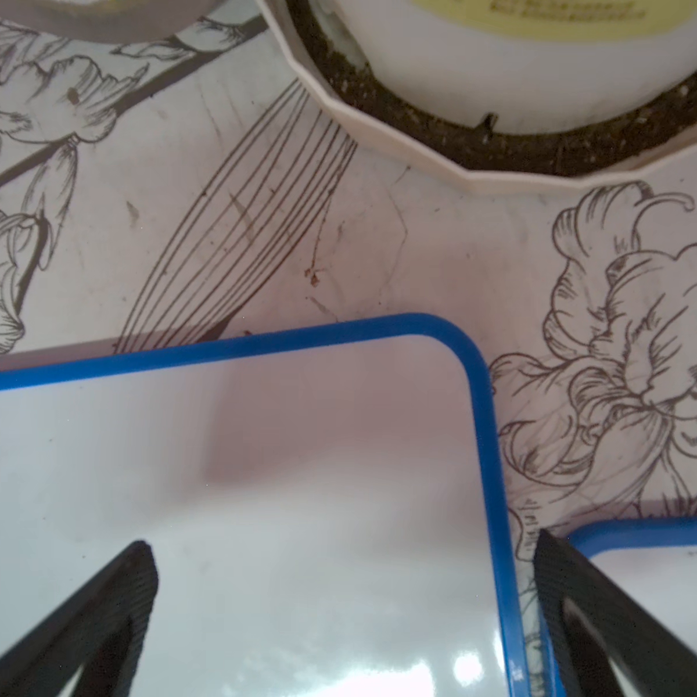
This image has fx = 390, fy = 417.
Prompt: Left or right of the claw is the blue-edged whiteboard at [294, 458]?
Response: left

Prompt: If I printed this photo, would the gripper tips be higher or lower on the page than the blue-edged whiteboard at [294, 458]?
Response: lower

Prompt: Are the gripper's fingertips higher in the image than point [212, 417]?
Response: no

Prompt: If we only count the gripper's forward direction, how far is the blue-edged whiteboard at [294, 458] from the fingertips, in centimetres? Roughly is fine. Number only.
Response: 3

